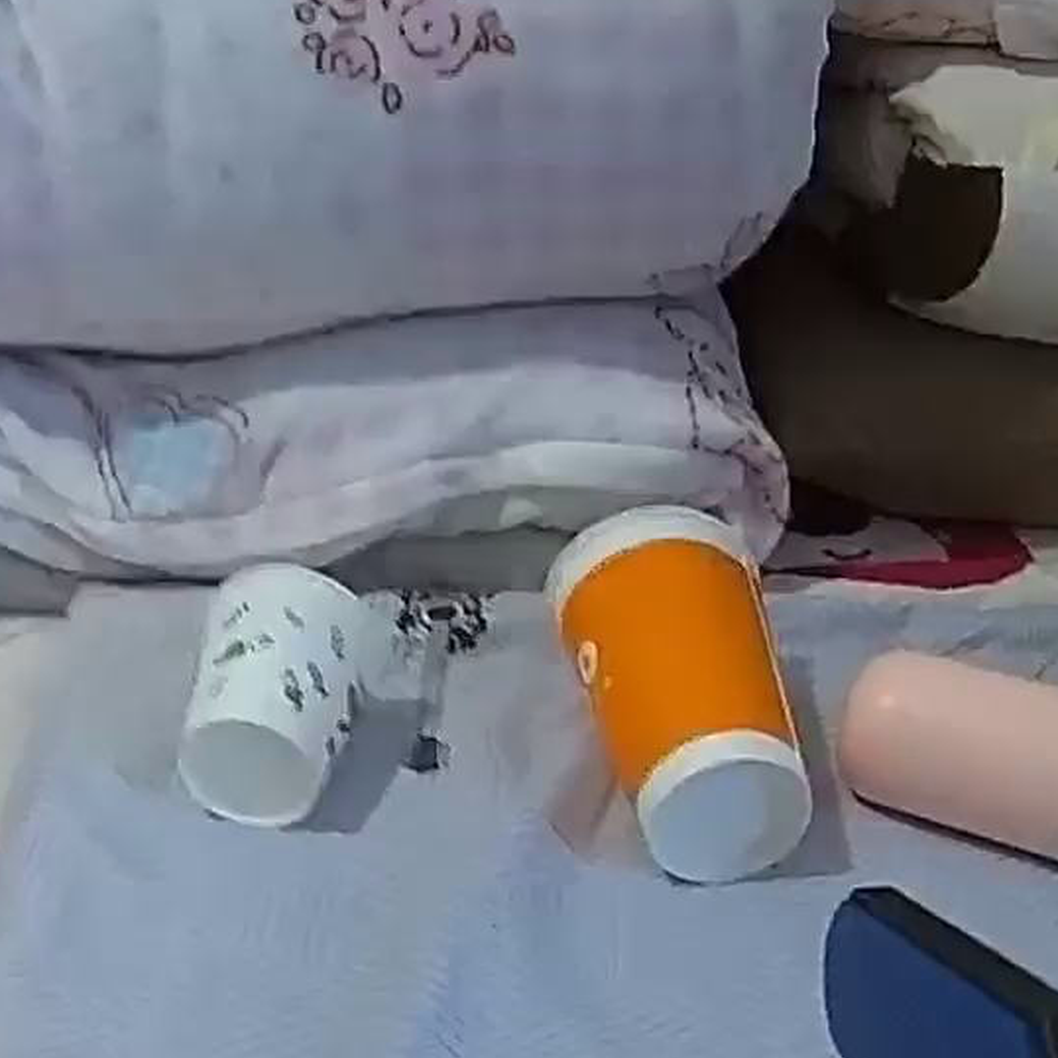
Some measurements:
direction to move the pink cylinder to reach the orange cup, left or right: left
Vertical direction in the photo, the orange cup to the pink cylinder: down.
